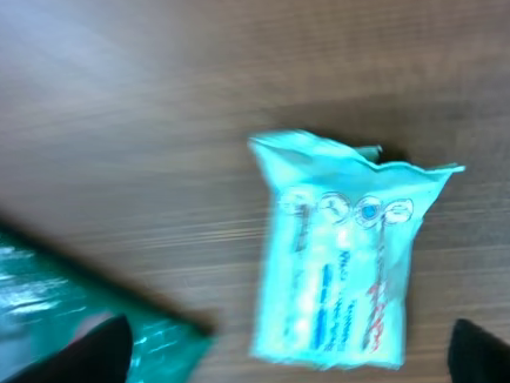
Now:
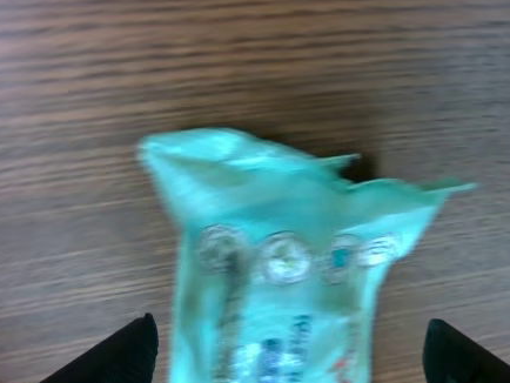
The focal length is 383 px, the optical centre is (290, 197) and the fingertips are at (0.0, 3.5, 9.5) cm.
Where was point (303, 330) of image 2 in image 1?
[342, 260]
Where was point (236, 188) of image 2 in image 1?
[307, 166]
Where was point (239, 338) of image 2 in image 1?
[305, 261]
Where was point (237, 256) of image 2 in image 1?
[306, 206]
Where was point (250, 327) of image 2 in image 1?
[312, 253]
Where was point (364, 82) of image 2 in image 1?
[397, 101]
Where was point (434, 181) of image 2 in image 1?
[440, 165]
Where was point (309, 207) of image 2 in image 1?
[351, 179]
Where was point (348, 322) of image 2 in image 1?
[376, 258]
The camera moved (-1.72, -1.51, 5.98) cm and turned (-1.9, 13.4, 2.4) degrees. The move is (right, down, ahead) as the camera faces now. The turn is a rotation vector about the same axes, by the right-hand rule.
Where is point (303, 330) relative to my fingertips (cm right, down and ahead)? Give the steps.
Same point in image 1: (342, 260)
Lens distortion: small
With the camera's turn undone = (342, 260) rotated by (1.9, -13.4, -2.4) degrees = (254, 246)
Disparity in y = 246 - 330 = -84 px
Pixels from centre = 246 - 197 = 49 px
Depth = (focal length * move down - pixels from centre * move ahead) / disparity = (383 * (-1.51) - 49 * 5.98) / (-84) = (-578.33 - 293.02) / (-84) = -871.35 / (-84) = 10.4 cm
Right of the camera = (x - centre x) * depth / focal length = (303 - 290) * 10.4 / 383 = 0.4 cm
Down from the camera = (y - centre y) * depth / focal length = (330 - 197) * 10.4 / 383 = 3.6 cm
Offset = (right, down, depth) - fingertips = (0.4, 3.6, 10.4) - (0.0, 3.5, 9.5) = (0.4, 0.1, 0.9) cm
Between the fingers? maybe
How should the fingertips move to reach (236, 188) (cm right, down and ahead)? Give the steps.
Same point in image 1: (307, 166)
Lens distortion: small
With the camera's turn undone = (307, 166) rotated by (1.9, -13.4, -2.4) degrees = (215, 154)
Disparity in y = 154 - 188 = -34 px
Pixels from centre = 154 - 197 = -43 px
Depth = (focal length * move down - pixels from centre * move ahead) / disparity = (383 * (-1.51) - (-43) * 5.98) / (-34) = (-578.33 - (-257.14)) / (-34) = -321.19 / (-34) = 9.4 cm
Right of the camera = (x - centre x) * depth / focal length = (236 - 290) * 9.4 / 383 = -1.3 cm
Down from the camera = (y - centre y) * depth / focal length = (188 - 197) * 9.4 / 383 = -0.2 cm
Offset = (right, down, depth) - fingertips = (-1.3, -0.2, 9.4) - (0.0, 3.5, 9.5) = (-1.3, -3.7, -0.1) cm
Between the fingers? no
